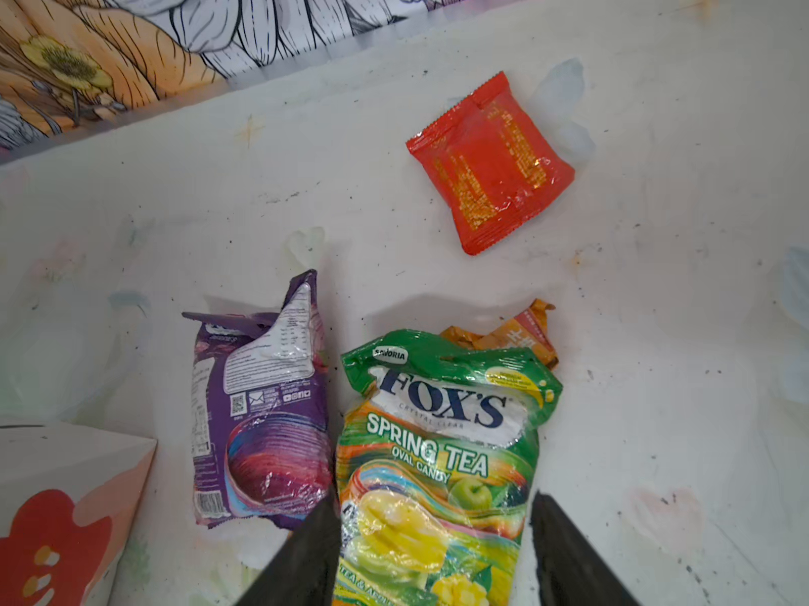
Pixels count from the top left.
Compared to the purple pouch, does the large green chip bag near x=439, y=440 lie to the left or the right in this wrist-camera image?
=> right
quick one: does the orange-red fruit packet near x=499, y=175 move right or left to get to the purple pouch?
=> left
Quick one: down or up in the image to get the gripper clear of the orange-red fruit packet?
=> down
